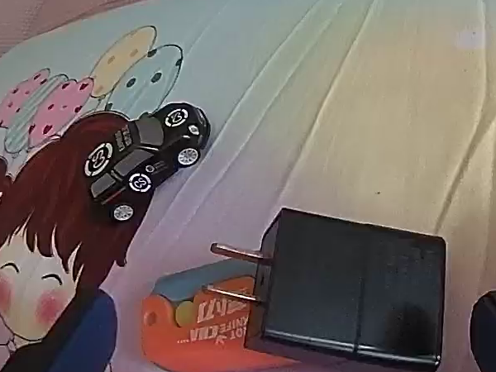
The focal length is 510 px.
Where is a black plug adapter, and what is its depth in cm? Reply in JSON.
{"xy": [345, 294], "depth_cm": 13.1}
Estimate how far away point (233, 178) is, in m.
0.222
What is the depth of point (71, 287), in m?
0.238
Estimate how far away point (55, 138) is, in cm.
31.8
